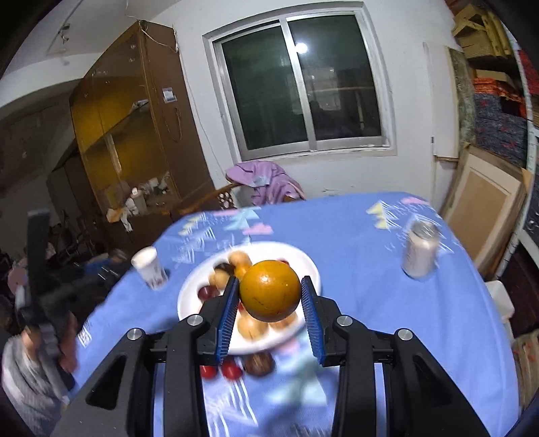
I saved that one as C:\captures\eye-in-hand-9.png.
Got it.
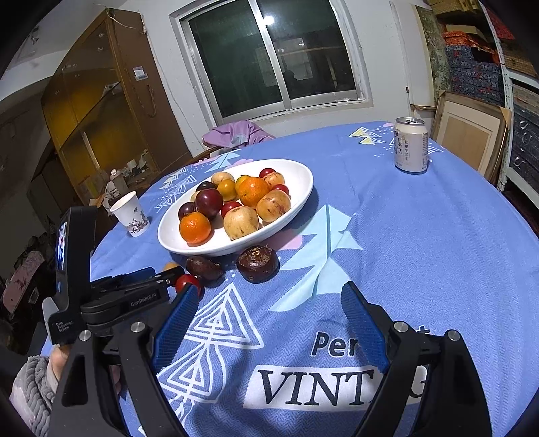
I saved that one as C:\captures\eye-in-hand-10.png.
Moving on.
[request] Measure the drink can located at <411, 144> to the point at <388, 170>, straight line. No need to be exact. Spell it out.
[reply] seven centimetres
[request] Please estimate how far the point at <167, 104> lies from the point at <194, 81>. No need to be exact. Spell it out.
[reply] twenty-five centimetres
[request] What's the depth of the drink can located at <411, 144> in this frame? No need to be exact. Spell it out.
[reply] twenty-six centimetres
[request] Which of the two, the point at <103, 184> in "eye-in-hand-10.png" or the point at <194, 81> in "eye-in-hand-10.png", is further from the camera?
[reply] the point at <103, 184> in "eye-in-hand-10.png"
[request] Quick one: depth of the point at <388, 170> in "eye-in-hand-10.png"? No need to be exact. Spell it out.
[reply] thirty-one centimetres
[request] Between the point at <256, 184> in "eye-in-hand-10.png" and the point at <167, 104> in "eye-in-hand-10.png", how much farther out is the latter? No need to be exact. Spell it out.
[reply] eighty-nine centimetres
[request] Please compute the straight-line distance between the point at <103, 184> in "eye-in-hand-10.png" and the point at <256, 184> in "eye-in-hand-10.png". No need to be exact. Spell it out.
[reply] two hundred centimetres
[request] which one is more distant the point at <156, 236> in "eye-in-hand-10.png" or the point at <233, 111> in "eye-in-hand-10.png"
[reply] the point at <233, 111> in "eye-in-hand-10.png"
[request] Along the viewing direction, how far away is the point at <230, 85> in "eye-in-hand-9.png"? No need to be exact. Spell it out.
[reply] one hundred twenty-seven centimetres
